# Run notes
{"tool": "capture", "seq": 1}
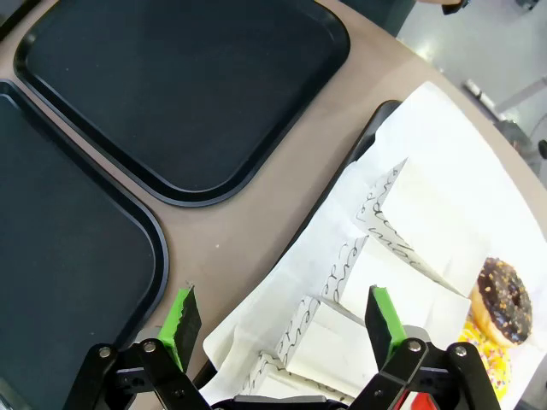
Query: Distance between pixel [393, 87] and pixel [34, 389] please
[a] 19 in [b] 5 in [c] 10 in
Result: a
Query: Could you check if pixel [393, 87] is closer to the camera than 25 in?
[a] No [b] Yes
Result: b
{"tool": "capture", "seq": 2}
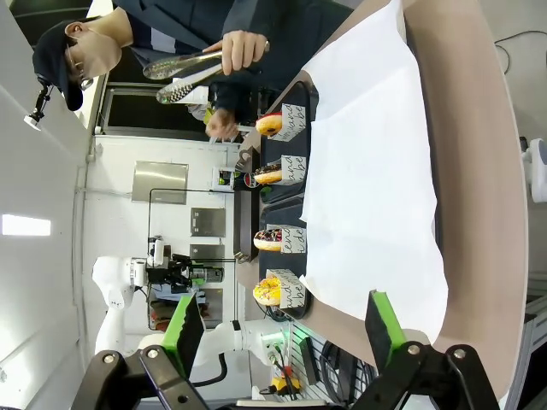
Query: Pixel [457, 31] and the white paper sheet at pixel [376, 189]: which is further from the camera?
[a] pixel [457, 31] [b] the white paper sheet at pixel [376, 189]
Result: b
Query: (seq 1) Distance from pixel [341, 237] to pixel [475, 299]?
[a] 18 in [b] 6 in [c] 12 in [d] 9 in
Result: b
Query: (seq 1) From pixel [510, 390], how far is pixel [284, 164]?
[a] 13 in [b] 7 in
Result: a
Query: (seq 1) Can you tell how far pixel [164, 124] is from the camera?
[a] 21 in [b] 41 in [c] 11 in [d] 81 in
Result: c
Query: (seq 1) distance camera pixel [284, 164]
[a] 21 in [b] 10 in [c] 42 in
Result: b
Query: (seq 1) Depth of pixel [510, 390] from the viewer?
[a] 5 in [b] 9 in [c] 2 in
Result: b
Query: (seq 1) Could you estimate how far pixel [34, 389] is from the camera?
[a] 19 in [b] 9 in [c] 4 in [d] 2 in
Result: b
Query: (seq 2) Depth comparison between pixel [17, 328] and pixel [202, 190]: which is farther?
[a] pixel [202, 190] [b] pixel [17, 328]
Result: a
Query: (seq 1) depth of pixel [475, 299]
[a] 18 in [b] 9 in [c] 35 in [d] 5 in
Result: b
